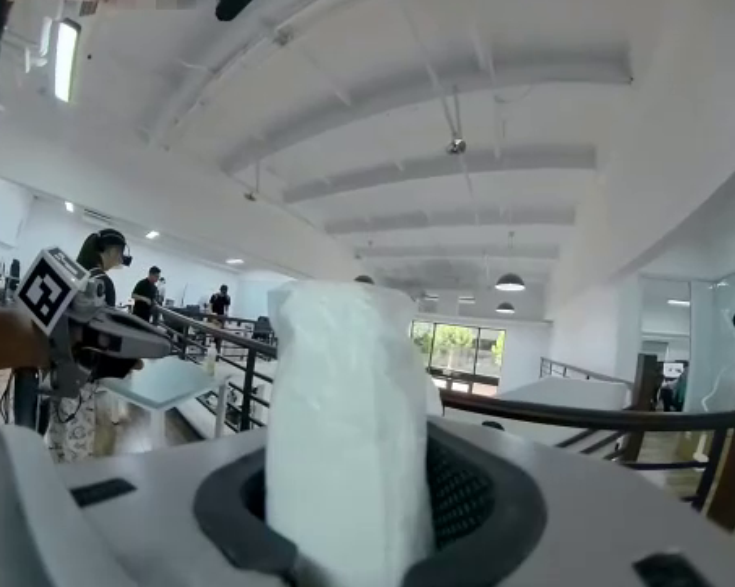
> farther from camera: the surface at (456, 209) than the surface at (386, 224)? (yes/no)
No
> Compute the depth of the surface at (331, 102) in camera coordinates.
241 cm or so.
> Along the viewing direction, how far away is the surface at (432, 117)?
Roughly 248 cm from the viewpoint.
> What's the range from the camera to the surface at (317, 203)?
Approximately 508 cm.
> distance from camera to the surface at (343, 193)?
Its depth is about 431 cm.
